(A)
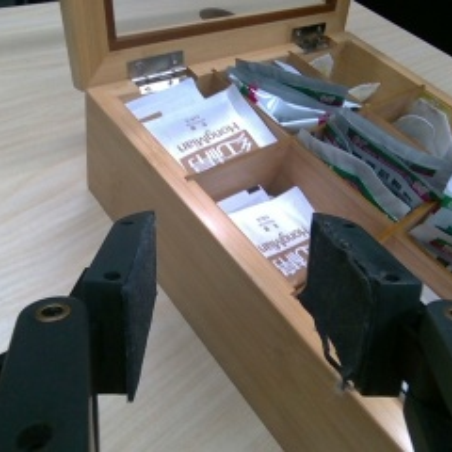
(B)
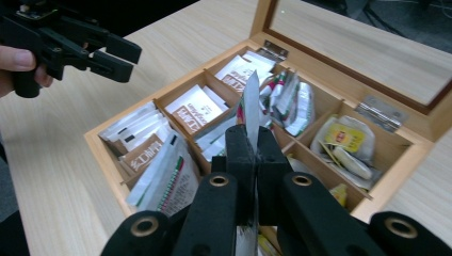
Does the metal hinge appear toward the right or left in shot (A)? left
